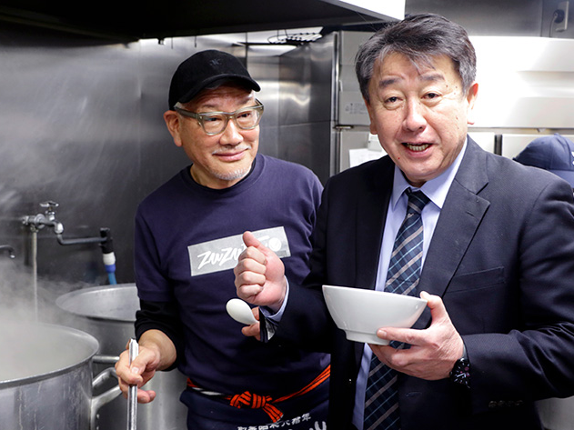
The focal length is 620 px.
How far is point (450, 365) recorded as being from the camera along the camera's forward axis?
0.96 metres

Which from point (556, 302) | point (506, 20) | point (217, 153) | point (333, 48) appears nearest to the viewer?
point (556, 302)

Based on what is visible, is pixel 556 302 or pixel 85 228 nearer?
pixel 556 302

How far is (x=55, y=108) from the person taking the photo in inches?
87.8

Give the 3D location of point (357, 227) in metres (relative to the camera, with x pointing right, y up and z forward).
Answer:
(0.14, -0.03, 1.23)

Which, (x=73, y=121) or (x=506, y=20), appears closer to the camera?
(x=73, y=121)

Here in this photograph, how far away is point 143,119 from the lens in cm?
264

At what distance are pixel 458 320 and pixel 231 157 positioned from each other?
66cm

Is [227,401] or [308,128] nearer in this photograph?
[227,401]

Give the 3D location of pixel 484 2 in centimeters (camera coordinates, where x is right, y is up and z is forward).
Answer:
(112, 121, 355)

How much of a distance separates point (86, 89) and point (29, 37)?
0.30 m

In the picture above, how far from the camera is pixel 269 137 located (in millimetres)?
3456

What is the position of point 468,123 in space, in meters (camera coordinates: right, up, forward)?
(0.33, 0.17, 1.14)

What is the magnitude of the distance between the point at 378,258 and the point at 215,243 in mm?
461

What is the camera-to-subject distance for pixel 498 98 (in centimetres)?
302

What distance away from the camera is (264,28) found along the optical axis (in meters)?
1.94

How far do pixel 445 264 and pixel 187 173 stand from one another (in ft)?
2.52

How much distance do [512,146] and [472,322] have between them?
7.12 ft

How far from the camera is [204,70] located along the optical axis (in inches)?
56.7

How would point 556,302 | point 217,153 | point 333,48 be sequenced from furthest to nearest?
1. point 333,48
2. point 217,153
3. point 556,302

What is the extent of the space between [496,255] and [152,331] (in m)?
0.83

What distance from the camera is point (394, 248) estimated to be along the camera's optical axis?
3.85 feet

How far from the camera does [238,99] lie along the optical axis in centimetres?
147
